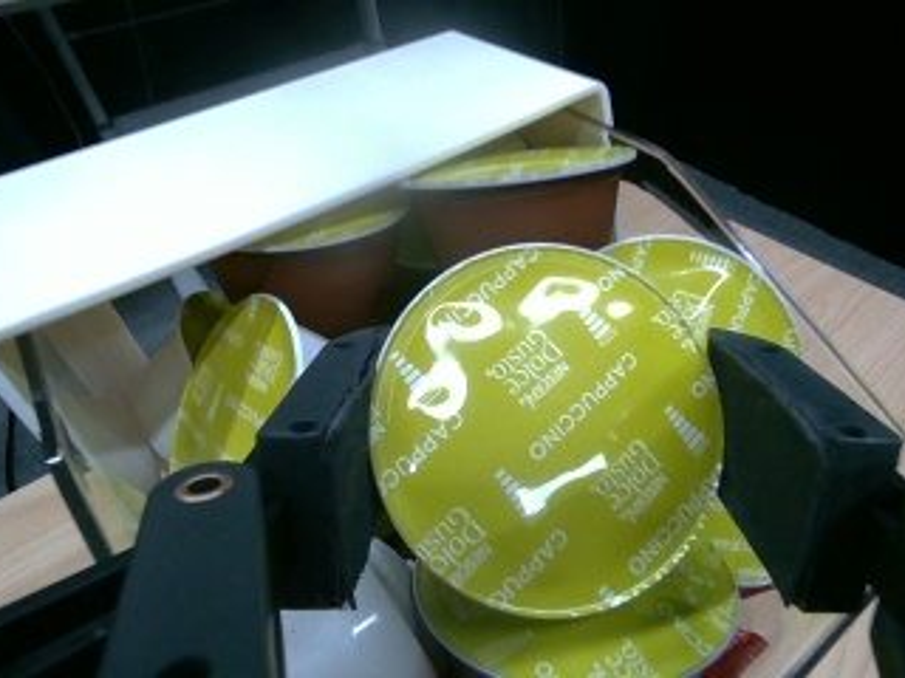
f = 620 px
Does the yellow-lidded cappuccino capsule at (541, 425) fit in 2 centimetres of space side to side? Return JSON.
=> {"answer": false}
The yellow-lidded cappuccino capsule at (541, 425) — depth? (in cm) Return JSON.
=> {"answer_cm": 8}
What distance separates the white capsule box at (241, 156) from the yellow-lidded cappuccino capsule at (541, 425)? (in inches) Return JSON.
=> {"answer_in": 4}
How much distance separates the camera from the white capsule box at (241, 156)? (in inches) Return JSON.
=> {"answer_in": 5}
